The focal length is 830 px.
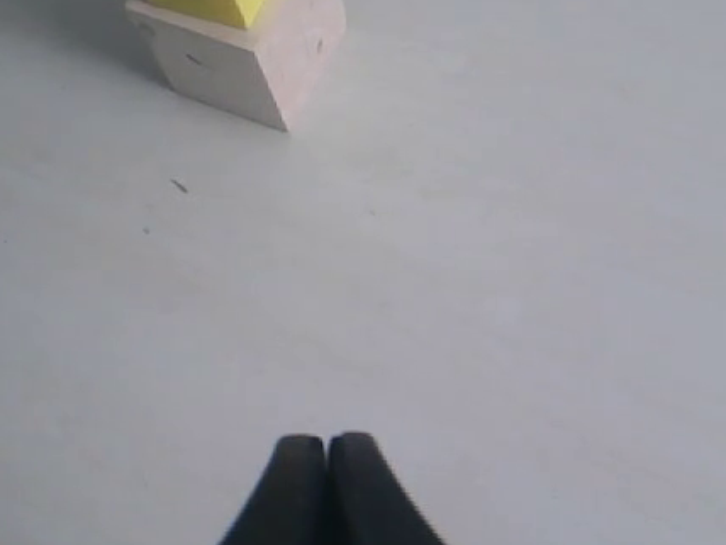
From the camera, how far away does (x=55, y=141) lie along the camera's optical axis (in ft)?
1.66

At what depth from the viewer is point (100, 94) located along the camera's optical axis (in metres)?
0.51

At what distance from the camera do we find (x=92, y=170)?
49.3 centimetres

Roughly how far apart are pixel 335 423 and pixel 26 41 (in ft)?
1.08

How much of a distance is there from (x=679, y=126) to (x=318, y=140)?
191 millimetres

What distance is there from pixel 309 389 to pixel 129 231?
5.67 inches

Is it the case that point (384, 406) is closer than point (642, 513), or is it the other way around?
point (642, 513)

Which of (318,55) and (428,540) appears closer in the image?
(428,540)

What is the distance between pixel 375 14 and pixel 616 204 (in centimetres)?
18.3

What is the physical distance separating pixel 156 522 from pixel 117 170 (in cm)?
20.5

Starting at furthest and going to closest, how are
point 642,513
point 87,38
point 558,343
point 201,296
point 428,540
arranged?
point 87,38 > point 201,296 > point 558,343 > point 642,513 > point 428,540

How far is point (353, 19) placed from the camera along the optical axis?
1.648 ft

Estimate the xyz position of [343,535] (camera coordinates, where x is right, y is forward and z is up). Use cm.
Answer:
(-0.2, 9.2, -2.9)

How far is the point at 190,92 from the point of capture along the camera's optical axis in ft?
1.62

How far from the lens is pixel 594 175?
0.44 metres

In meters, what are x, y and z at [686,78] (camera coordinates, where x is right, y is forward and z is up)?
(0.170, 0.455, 0.102)

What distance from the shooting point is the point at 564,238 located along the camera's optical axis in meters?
0.43

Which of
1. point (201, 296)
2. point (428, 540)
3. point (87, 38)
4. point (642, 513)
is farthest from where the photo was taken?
point (87, 38)

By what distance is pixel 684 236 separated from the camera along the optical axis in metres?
0.42

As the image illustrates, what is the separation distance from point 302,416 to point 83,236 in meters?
0.17

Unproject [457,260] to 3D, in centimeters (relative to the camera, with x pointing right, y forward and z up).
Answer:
(4.9, 43.6, 0.6)

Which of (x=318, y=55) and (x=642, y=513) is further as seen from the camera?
(x=318, y=55)

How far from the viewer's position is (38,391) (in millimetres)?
445
